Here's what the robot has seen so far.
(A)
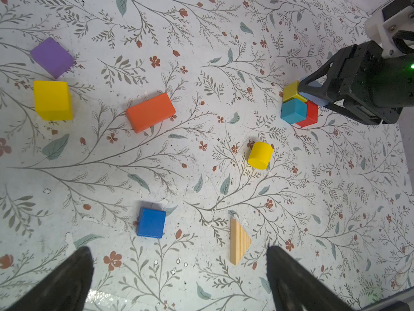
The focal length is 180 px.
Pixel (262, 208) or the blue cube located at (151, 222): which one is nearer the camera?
blue cube located at (151, 222)
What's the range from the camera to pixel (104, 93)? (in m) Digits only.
0.220
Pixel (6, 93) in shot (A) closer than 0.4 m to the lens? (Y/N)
Y.
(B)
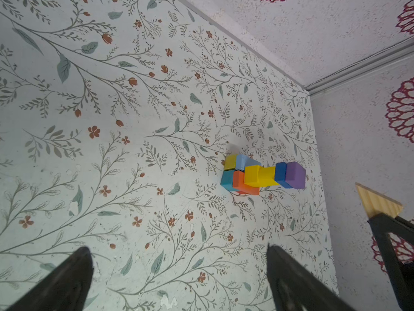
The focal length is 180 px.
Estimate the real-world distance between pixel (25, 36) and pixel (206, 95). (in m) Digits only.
0.304
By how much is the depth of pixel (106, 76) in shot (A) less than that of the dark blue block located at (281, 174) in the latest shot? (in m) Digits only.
0.086
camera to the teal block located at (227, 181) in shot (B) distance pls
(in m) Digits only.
0.372
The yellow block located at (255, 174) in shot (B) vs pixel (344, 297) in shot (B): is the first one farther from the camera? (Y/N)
N.
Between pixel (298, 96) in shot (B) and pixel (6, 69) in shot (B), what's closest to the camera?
pixel (6, 69) in shot (B)
